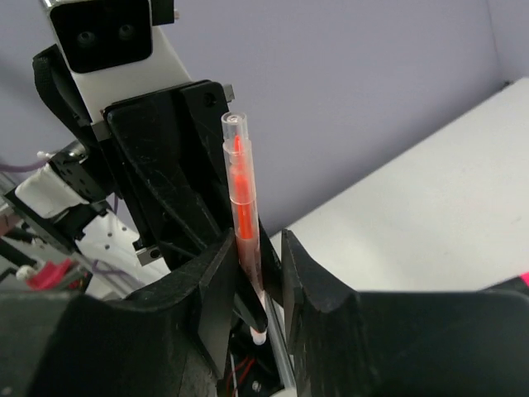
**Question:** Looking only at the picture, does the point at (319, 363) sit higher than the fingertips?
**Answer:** no

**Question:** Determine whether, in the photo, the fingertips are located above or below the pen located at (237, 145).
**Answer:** below

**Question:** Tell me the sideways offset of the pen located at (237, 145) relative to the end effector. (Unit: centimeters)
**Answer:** 0.6 centimeters to the left

